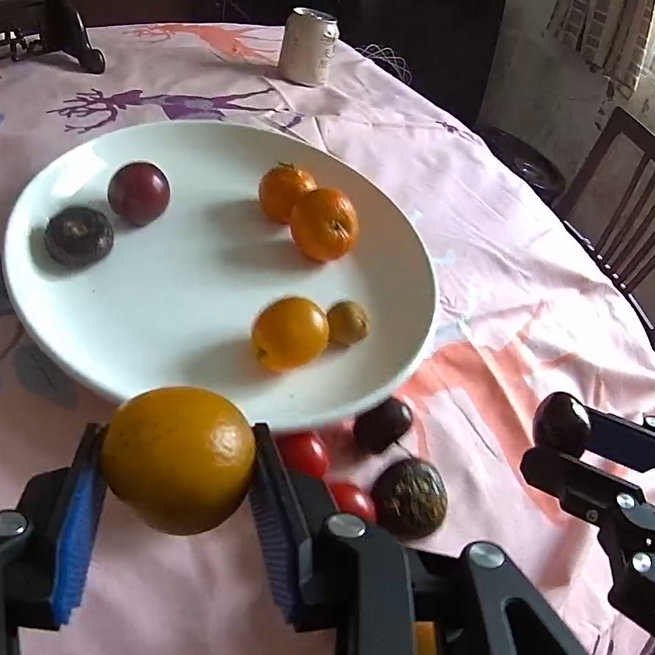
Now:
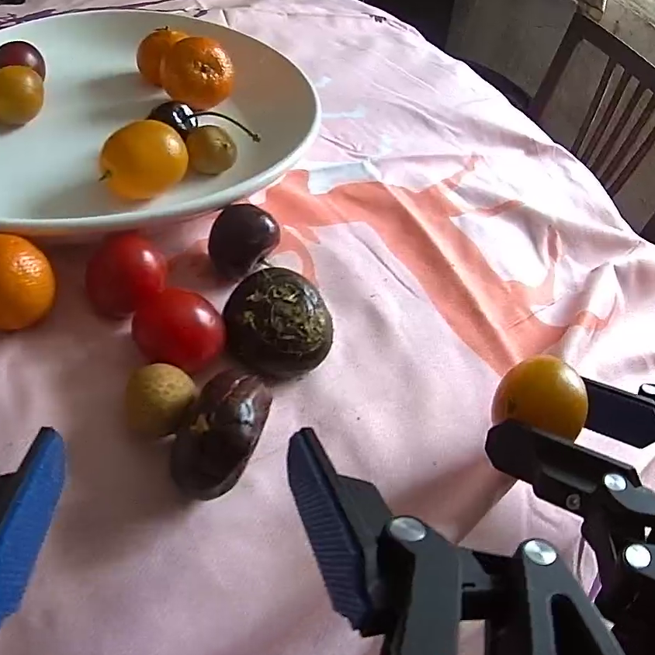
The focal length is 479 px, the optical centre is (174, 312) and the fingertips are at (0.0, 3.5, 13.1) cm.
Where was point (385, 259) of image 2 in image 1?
[475, 424]
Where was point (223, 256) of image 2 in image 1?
[366, 439]
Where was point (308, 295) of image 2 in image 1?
[434, 480]
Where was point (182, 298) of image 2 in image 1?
[344, 488]
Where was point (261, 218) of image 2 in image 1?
[401, 409]
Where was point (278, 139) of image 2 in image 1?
[402, 312]
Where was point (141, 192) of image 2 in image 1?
[289, 367]
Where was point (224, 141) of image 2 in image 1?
[363, 319]
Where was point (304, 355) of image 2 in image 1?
[430, 530]
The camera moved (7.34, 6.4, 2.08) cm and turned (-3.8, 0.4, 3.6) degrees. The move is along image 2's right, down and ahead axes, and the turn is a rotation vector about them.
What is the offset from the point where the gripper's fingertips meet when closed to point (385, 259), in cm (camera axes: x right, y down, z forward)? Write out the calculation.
Same point in image 1: (475, 424)
Lens distortion: too large to triangulate
Depth by eye ≈ 21.2 cm
Right of the camera ≈ 10.1 cm
Down from the camera ≈ -2.5 cm
From the fingertips = (right, down, depth) − fingertips = (10.1, -2.5, 21.2) − (0.0, 3.5, 13.1) = (10.1, -6.0, 8.1) cm
Would the fingertips close on that exact spot? no
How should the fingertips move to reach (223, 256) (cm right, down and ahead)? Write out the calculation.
Same point in image 1: (366, 439)
Lens distortion: too large to triangulate
Depth by eye ≈ 18.9 cm
Right of the camera = (x − centre x) × depth / focal length = (223 − 174) × 18.9 / 479 = 1.9 cm
Down from the camera = (y − centre y) × depth / focal length = (256 − 312) × 18.9 / 479 = -2.2 cm
From the fingertips = (right, down, depth) − fingertips = (1.9, -2.2, 18.9) − (0.0, 3.5, 13.1) = (1.9, -5.7, 5.8) cm
Would the fingertips close on that exact spot? no
